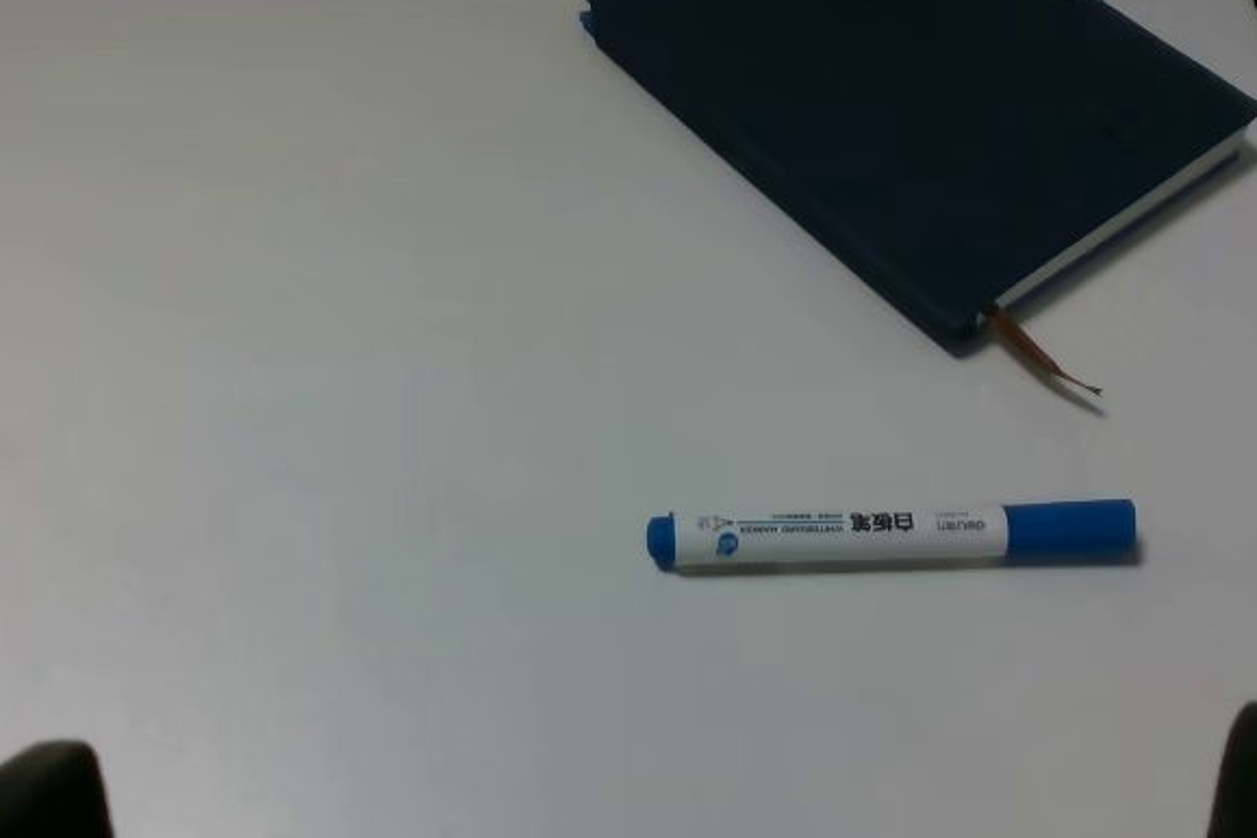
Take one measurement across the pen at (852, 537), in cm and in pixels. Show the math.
Real size: about 14.2 cm
Edge pixels: (647, 543), (1133, 529)
Size in the image = sqrt((1133 - 647)^2 + (543 - 529)^2) = 486 px
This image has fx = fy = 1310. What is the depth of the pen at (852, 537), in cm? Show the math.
Distance = focal length * real size / size in the image = 1310 * 14.2 / 486 = 38.3 cm
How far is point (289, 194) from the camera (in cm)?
47.7
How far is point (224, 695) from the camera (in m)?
0.37
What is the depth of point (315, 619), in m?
0.38
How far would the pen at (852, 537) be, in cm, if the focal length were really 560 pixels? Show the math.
Distance = focal length * real size / size in the image = 560 * 14.2 / 486 = 16.4 cm
